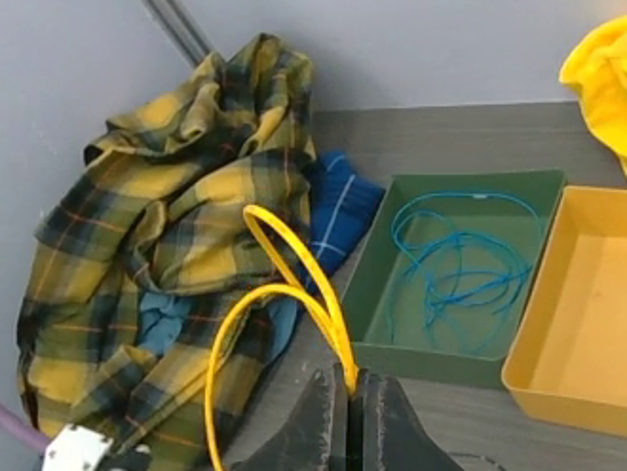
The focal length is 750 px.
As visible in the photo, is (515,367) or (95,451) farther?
(515,367)

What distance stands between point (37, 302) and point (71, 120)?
24.5 centimetres

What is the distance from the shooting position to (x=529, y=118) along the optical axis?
817 millimetres

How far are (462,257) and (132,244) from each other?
0.328 meters

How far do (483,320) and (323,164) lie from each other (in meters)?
0.292

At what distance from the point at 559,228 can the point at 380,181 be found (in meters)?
0.276

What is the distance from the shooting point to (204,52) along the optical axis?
40.05 inches

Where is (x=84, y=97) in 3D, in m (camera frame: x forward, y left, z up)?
(0.907, 0.264, 0.158)

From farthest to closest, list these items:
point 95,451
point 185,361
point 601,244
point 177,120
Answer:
point 177,120
point 185,361
point 601,244
point 95,451

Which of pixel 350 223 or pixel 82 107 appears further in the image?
pixel 82 107

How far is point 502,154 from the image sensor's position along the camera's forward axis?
0.803 m

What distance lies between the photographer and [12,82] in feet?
2.754

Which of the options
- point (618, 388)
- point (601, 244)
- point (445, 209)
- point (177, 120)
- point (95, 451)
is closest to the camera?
point (95, 451)

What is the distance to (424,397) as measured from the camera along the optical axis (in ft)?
2.162

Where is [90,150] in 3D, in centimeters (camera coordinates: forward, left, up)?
(86.2, 24.7, 9.2)

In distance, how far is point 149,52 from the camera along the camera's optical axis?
0.972m

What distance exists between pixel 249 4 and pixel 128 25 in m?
0.152

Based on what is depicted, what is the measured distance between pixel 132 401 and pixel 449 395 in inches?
11.36

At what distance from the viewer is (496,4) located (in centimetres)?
75.1

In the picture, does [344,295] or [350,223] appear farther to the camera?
[350,223]

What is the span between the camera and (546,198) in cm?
69.5

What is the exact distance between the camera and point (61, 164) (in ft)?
2.919

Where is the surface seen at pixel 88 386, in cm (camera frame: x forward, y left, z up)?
(71.5, 21.3, -14.4)
